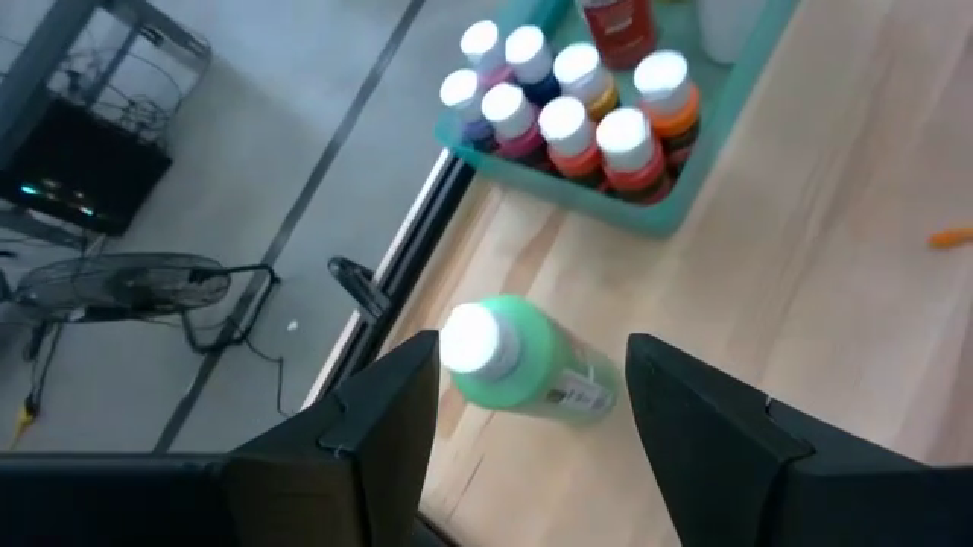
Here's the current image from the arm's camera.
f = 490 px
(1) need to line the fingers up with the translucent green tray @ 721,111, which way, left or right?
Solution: Pretty sure it's right.
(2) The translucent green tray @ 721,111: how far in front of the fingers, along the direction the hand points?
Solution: About 0.21 metres, forward only.
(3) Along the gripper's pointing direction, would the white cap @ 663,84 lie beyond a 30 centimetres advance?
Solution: Nope.
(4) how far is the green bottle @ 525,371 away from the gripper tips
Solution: 0.09 metres.
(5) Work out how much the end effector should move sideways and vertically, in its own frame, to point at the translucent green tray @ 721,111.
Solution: The in-plane displacement from the gripper axis to the translucent green tray @ 721,111 amounts to 0.12 metres to the right and 0.05 metres up.
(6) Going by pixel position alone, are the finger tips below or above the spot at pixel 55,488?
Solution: In the shot, the finger tips are above the spot at pixel 55,488.
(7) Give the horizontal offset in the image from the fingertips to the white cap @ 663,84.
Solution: Roughly 0.08 metres to the right for the white cap @ 663,84.
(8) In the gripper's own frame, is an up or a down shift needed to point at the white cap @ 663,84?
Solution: In the end effector's frame, pointing straight at the white cap @ 663,84 requires the gripper to move up.
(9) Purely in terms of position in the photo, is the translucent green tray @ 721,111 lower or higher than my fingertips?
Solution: In the photo, the translucent green tray @ 721,111 appears higher than the fingertips.
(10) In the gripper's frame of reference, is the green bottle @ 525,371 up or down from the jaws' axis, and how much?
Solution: The up/down offset of the green bottle @ 525,371 from the tool axis, in gripper coordinates, is 0.05 metres down.
